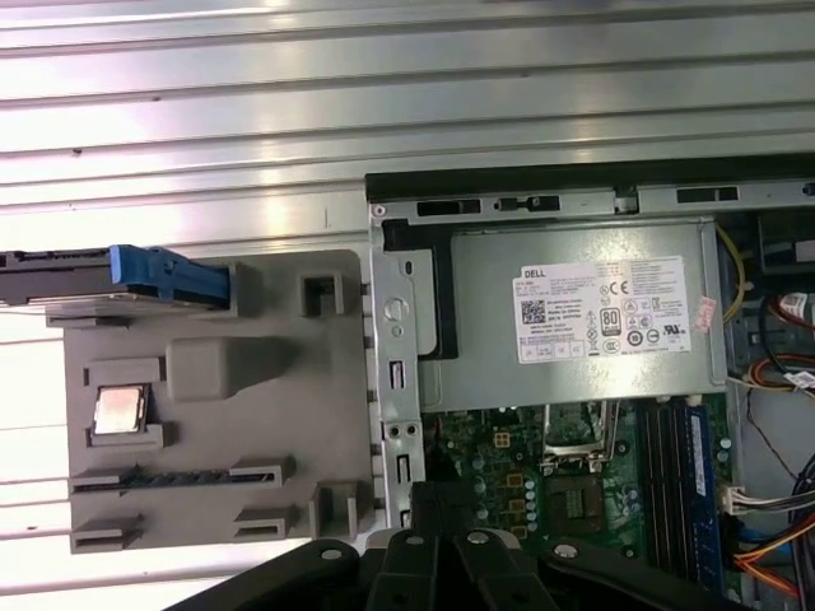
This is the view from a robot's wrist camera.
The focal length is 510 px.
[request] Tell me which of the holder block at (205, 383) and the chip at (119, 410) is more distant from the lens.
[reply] The chip.
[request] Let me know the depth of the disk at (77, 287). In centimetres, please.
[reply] 22.1 centimetres.
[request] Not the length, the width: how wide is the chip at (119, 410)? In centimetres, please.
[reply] 3.5 centimetres.
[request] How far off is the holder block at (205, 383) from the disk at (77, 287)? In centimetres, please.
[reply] 7.0 centimetres.
